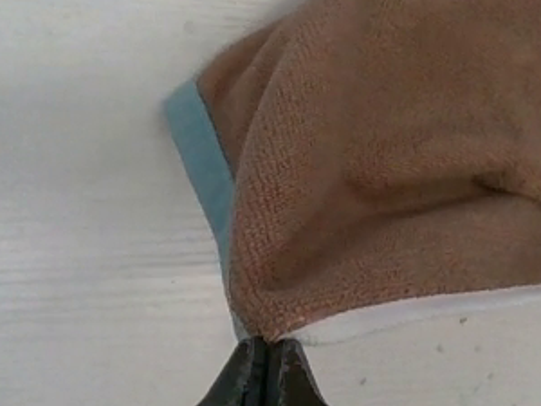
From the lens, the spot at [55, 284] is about 26 centimetres away.
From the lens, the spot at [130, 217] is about 26 centimetres away.
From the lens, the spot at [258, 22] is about 25 centimetres away.
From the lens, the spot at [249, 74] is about 22 centimetres away.
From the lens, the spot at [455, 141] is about 24 centimetres away.
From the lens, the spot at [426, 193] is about 24 centimetres away.
